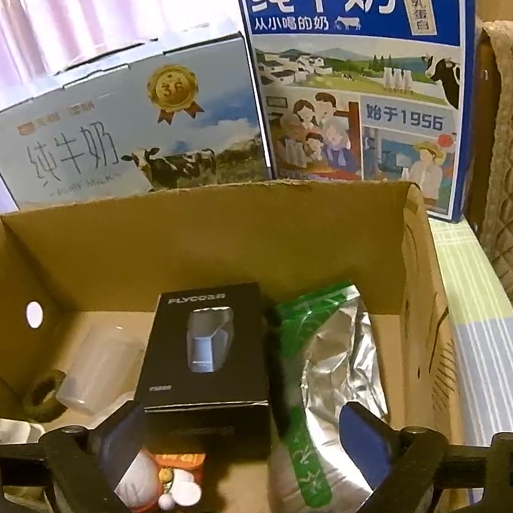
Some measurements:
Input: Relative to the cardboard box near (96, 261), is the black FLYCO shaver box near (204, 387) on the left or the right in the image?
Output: Right.
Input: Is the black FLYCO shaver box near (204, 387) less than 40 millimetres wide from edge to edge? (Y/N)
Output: N.
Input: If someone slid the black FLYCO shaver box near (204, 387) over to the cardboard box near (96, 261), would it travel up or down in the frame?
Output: Up.
